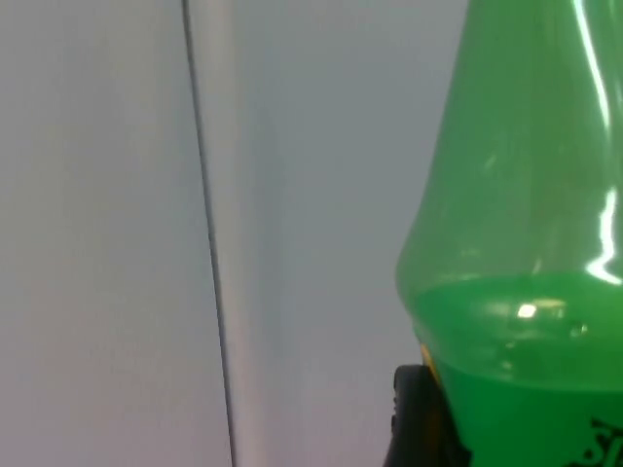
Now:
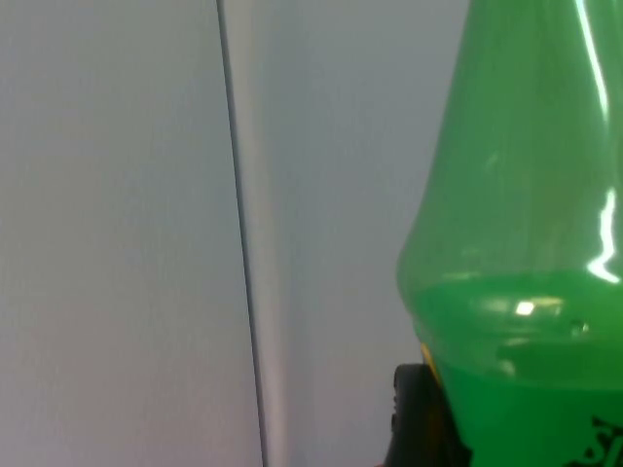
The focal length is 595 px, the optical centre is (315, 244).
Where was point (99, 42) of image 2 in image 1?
[98, 308]
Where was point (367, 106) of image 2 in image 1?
[341, 311]
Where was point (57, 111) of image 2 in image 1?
[59, 376]
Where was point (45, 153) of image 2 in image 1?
[47, 415]
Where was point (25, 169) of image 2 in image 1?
[30, 433]
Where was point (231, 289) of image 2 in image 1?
out of view
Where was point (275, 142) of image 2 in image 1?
[258, 358]
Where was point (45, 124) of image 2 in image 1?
[48, 389]
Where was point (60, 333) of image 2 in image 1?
out of view
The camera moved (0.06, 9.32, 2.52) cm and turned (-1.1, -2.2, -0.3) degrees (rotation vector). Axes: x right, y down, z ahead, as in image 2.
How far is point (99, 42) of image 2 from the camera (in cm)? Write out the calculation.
Match in image 1: (98, 308)
Lens distortion: small
Corrected for the turn = (98, 308) rotated by (1.1, 2.2, 0.3) degrees = (124, 295)
Parallax in y = 295 - 42 = 253 px
Pixels from centre = 295 - 244 = 51 px
Depth = (focal length * move down - pixels from centre * move ahead) / parallax = (595 * 9.32 - 51 * 2.52) / 253 = (5545.4 - 128.52) / 253 = 5416.88 / 253 = 21.4 cm
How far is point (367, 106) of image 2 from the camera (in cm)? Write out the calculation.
Match in image 1: (341, 311)
Lens distortion: small
Corrected for the turn = (341, 311) rotated by (1.1, 2.2, 0.3) degrees = (364, 300)
Parallax in y = 300 - 106 = 194 px
Pixels from centre = 300 - 244 = 56 px
Depth = (focal length * move down - pixels from centre * move ahead) / parallax = (595 * 9.32 - 56 * 2.52) / 194 = (5545.4 - 141.12) / 194 = 5404.28 / 194 = 27.9 cm
